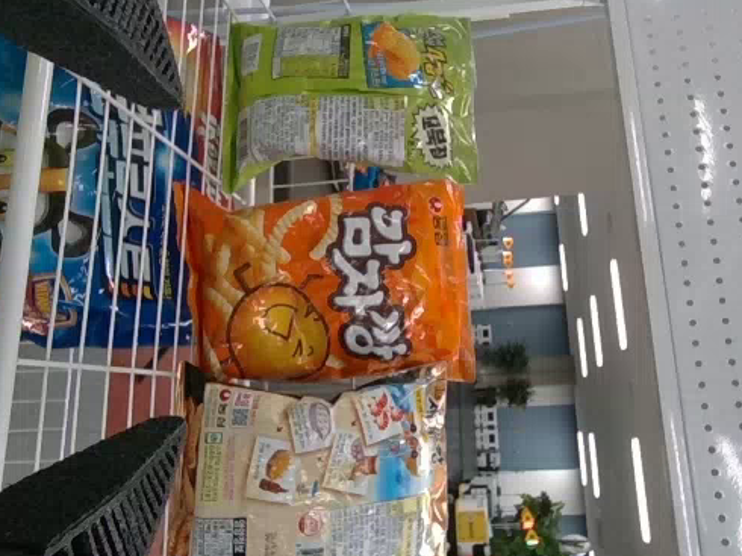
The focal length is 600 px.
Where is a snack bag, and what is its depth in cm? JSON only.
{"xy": [333, 287], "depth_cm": 44.7}
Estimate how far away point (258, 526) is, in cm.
38.5
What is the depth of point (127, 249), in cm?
45.4
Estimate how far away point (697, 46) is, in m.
0.516
